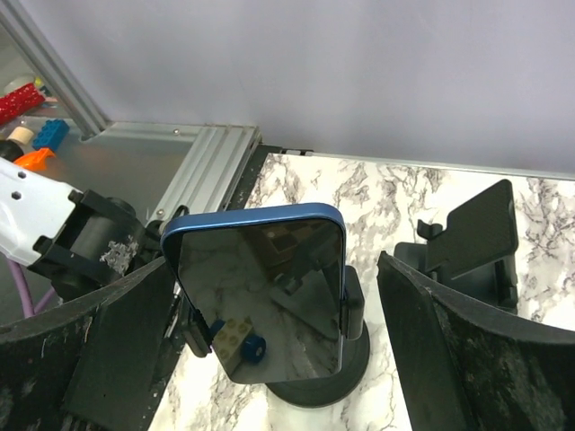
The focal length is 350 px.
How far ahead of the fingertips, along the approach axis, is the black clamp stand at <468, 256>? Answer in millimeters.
Approximately 73 millimeters

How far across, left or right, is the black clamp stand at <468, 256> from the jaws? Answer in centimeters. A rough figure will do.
Right: 15 centimeters

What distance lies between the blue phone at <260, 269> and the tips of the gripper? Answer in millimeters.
Approximately 7 millimeters

